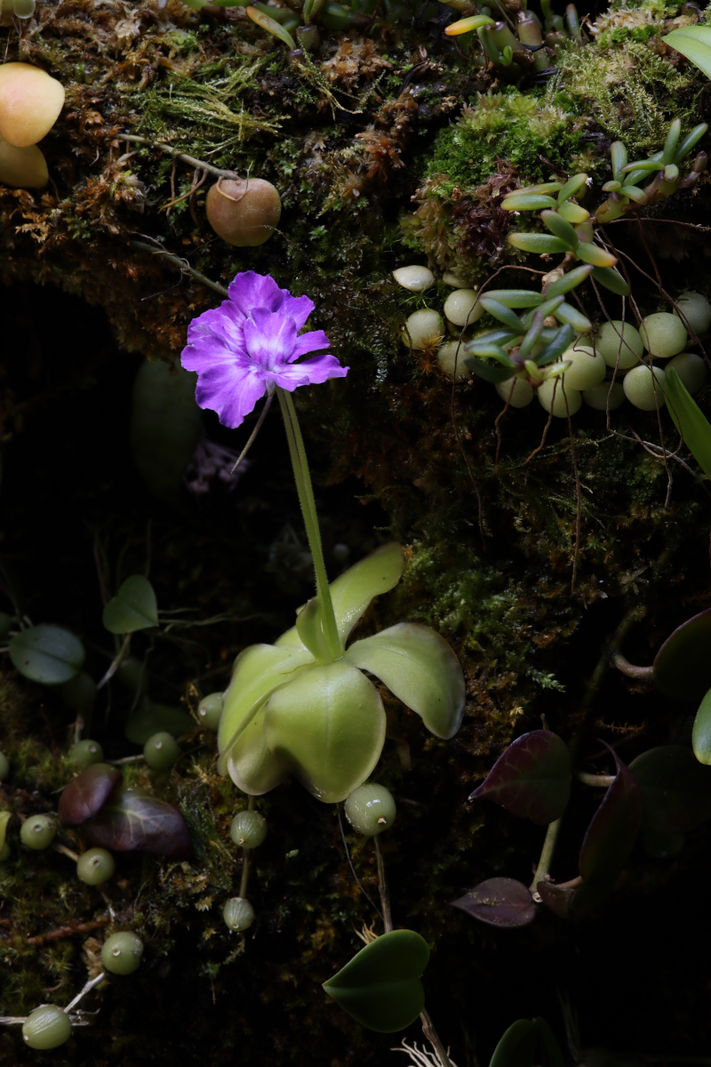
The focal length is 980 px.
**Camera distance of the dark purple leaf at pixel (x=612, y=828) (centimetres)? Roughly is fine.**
20 cm from the camera.

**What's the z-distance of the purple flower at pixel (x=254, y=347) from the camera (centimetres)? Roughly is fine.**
It's roughly 20 cm from the lens.

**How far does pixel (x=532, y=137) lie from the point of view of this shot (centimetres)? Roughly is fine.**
Roughly 22 cm.

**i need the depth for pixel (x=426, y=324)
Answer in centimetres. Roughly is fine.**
I'd estimate 22 cm.

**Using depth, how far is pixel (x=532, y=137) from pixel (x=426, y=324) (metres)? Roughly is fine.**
Roughly 0.05 m in a straight line.

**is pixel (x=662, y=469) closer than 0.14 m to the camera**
no

